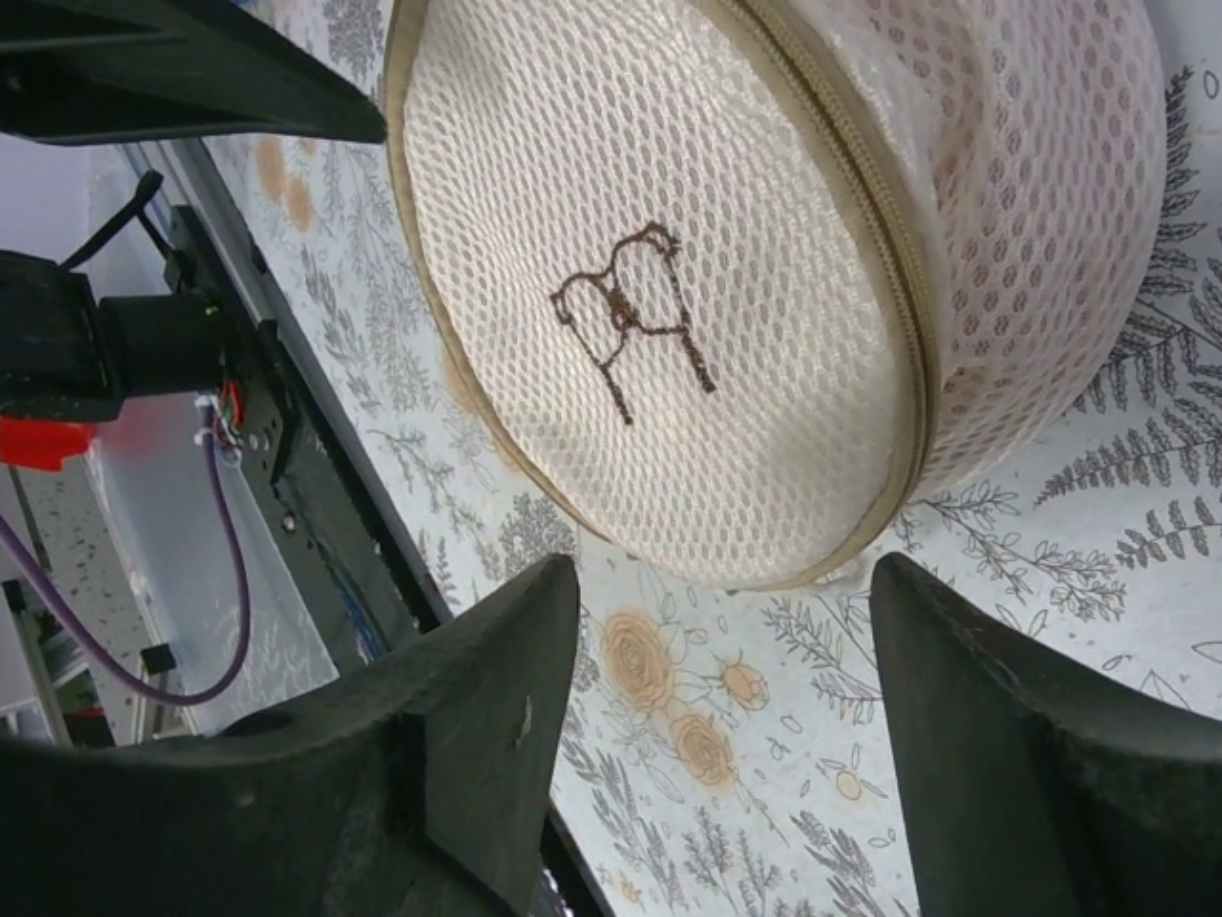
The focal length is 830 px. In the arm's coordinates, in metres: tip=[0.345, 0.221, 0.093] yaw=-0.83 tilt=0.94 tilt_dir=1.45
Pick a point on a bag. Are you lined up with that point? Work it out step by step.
Bag: at (674, 440)
Spot straight below the gripper: (827, 530)
Gap right in the picture ≈ -0.042 m
Gap up in the picture ≈ 0.014 m
Picture right, in the arm's axes = (cos(yaw), sin(yaw)) = (cos(-0.83), sin(-0.83)) = (0.675, -0.738)
Picture up, in the arm's axes = (-sin(yaw), cos(yaw)) = (0.738, 0.675)
Move = gap right · picture right + gap up · picture up = -0.042 · (0.675, -0.738) + 0.014 · (0.738, 0.675) = (-0.018, 0.040) m
Goal = tip + move = (0.345, 0.221) + (-0.018, 0.040) = (0.327, 0.261) m
Distance to move = √((-0.018)² + 0.040²) = 0.044 m
Lined up (within 0.02 m)? 0.044 ≥ 0.02, so no
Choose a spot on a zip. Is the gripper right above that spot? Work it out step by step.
Zip: at (846, 213)
Spot straight below the gripper: (827, 530)
Gap right in the picture ≈ 0.019 m
Gap up in the picture ≈ 0.061 m
Picture right, in the arm's axes = (cos(yaw), sin(yaw)) = (cos(-0.83), sin(-0.83)) = (0.675, -0.738)
Picture up, in the arm's axes = (-sin(yaw), cos(yaw)) = (0.738, 0.675)
Move = gap right · picture right + gap up · picture up = 0.019 · (0.675, -0.738) + 0.061 · (0.738, 0.675) = (0.058, 0.027) m
Goal = tip + move = (0.345, 0.221) + (0.058, 0.027) = (0.403, 0.248) m
Distance to move = √(0.058² + 0.027²) = 0.064 m
Lined up (within 0.02 m)? 0.064 ≥ 0.02, so no
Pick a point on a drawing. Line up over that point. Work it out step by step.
Drawing: at (632, 316)
Spot straight below the gripper: (827, 530)
Gap right in the picture ≈ -0.049 m
Gap up in the picture ≈ 0.043 m
Picture right, in the arm's axes = (cos(yaw), sin(yaw)) = (cos(-0.83), sin(-0.83)) = (0.675, -0.738)
Picture up, in the arm's axes = (-sin(yaw), cos(yaw)) = (0.738, 0.675)
Move = gap right · picture right + gap up · picture up = -0.049 · (0.675, -0.738) + 0.043 · (0.738, 0.675) = (-0.001, 0.065) m
Goal = tip + move = (0.345, 0.221) + (-0.001, 0.065) = (0.344, 0.286) m
Distance to move = √((-0.001)² + 0.065²) = 0.065 m
Lined up already (within 0.02 m)? 0.065 ≥ 0.02, so no
